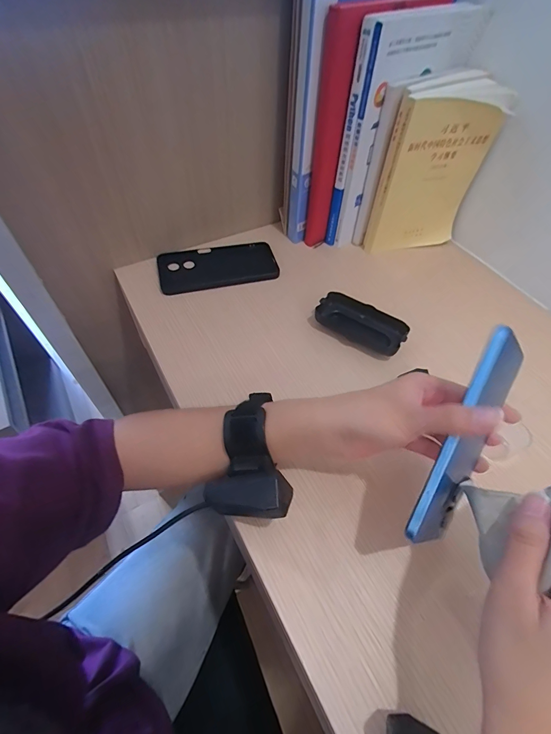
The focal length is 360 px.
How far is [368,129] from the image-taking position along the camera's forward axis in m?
0.436

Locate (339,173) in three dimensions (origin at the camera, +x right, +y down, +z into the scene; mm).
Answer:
(86, -259, 477)

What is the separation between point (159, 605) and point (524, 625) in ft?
1.516

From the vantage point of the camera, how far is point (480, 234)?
54.5 centimetres

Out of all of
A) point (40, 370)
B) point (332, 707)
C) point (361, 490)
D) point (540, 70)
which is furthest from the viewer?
point (40, 370)

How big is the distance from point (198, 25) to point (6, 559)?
515 millimetres

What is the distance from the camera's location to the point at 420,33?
0.391 metres

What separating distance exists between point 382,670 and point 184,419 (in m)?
0.244

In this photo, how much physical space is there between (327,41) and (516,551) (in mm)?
485

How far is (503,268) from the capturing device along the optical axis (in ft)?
1.783

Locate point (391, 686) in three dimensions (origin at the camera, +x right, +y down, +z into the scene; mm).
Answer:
(83, 230, 257)

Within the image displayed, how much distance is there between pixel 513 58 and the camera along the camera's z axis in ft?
1.445

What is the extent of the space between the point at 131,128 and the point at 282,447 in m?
0.422

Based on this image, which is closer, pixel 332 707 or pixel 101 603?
pixel 332 707

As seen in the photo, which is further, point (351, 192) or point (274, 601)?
point (351, 192)

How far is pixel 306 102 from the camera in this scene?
1.392ft

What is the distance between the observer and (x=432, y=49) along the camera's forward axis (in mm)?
412

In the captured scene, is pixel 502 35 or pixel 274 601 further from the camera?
pixel 502 35

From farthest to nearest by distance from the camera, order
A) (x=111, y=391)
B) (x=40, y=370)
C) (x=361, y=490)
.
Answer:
(x=40, y=370), (x=111, y=391), (x=361, y=490)

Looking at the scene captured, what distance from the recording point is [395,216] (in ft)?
1.684

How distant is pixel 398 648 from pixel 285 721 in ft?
2.431

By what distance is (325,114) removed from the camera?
0.429 metres

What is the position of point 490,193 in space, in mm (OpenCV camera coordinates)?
(309, -250, 514)
